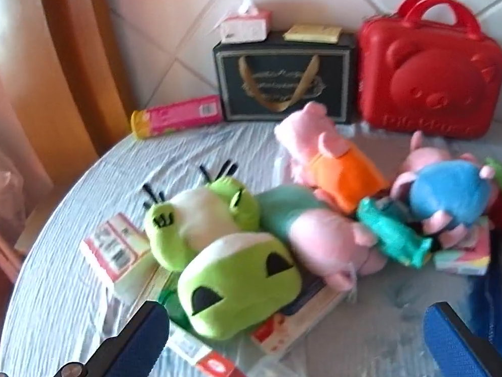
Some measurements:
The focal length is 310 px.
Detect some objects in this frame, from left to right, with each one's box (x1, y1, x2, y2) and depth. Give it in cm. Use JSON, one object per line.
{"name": "white red box", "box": [80, 213, 157, 304], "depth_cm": 37.6}
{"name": "green frog plush toy", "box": [143, 161, 302, 340], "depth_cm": 30.3}
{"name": "black gift box", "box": [214, 32, 356, 123], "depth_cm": 58.7}
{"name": "white red box", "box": [219, 9, 271, 44], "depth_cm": 51.2}
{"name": "white red box", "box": [250, 276, 346, 358], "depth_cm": 33.0}
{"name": "pink pig plush toy", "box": [256, 184, 387, 291], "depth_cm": 32.7}
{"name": "pink pig plush toy", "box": [275, 102, 389, 215], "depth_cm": 40.3}
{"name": "teal dinosaur toy", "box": [356, 197, 432, 268], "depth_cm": 32.5}
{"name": "pink pig plush toy", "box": [391, 132, 497, 248], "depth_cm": 33.6}
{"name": "white red box", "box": [433, 217, 491, 276], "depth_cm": 36.2}

